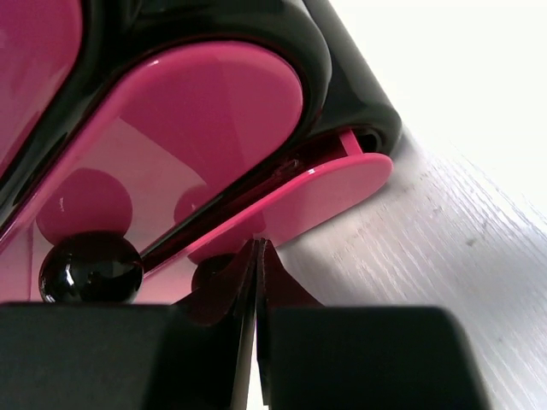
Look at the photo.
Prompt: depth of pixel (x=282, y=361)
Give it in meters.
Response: around 0.031 m

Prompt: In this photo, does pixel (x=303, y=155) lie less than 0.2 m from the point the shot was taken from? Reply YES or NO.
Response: YES

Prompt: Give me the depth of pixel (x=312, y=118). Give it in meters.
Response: around 0.090 m

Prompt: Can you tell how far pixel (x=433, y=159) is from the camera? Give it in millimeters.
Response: around 137 mm

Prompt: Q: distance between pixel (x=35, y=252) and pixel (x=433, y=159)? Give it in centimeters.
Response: around 14.7 cm

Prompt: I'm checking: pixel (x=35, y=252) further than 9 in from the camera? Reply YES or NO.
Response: NO

